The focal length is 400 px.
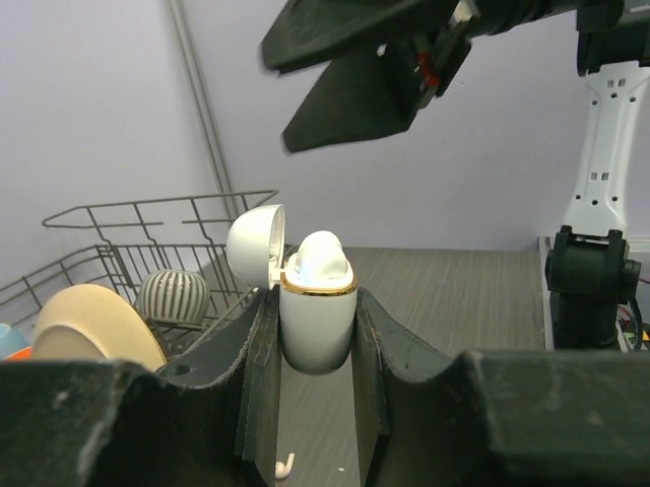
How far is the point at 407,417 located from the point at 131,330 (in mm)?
351

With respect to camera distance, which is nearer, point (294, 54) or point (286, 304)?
point (286, 304)

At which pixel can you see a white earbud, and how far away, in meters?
[323, 259], 0.116 meters

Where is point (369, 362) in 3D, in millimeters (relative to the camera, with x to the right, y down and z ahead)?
(9, 24, 83)

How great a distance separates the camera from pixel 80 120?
70.2cm

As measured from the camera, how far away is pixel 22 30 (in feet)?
2.027

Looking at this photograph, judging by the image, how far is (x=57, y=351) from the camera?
374 millimetres

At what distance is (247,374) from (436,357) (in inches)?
1.48

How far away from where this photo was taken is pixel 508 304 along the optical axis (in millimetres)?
601

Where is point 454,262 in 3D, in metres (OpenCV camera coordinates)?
(0.241, 0.031, 0.748)

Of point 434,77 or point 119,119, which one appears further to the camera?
point 119,119

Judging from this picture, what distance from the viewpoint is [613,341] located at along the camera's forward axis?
0.478 metres

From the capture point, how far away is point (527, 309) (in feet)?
1.910

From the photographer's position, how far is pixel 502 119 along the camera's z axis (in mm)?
696

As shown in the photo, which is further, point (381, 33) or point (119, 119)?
point (119, 119)

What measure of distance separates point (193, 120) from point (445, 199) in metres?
0.603

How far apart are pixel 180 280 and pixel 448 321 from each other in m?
0.394

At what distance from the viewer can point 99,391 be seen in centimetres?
3.2

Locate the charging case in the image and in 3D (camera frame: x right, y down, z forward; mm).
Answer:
(318, 329), at (-2, 23, 109)
